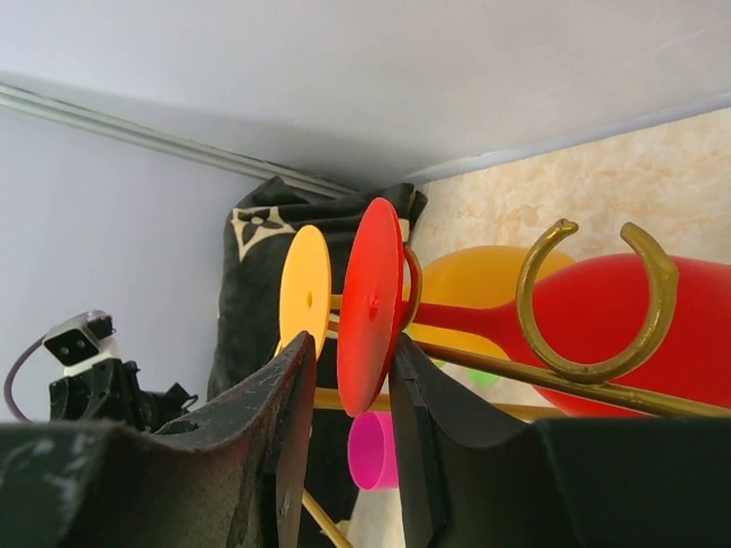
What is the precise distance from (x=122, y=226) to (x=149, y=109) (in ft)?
0.75

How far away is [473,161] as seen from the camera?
0.67m

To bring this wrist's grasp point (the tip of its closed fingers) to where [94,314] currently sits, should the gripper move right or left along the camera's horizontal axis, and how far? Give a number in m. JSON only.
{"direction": "left", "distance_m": 0.296}

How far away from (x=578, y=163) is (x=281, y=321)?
1.362 ft

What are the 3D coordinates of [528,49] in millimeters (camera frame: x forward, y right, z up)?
(394, 145, 203)

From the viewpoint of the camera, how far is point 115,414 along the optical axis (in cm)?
43.8

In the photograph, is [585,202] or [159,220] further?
[159,220]

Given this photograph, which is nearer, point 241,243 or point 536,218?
point 536,218

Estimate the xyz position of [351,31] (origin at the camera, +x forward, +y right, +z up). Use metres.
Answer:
(0.418, -0.013, 0.232)

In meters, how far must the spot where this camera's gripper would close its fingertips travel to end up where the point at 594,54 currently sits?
0.37

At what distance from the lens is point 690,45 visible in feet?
1.13

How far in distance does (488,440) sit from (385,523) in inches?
29.18

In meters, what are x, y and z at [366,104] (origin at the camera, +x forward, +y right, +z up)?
(0.571, 0.001, 0.222)

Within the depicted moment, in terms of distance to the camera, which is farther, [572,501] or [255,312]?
[255,312]

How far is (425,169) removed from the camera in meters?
0.77

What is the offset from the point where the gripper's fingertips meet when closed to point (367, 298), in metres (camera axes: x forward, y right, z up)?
(0.009, 0.004, 0.013)

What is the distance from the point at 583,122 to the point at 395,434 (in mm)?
491

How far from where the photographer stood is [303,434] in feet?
0.38

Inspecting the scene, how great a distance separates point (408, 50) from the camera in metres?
0.43

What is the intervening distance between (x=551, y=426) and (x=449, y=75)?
0.49 m

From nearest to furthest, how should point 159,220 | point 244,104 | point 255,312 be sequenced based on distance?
1. point 244,104
2. point 255,312
3. point 159,220

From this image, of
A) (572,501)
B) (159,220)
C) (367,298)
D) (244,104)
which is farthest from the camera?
(159,220)

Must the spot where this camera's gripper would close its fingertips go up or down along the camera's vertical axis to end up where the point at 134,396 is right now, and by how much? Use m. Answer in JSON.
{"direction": "down", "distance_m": 0.104}

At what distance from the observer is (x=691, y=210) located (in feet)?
1.27

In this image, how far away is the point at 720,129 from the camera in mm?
380

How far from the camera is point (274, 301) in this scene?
2.443ft

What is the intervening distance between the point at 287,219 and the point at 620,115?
1.710 ft
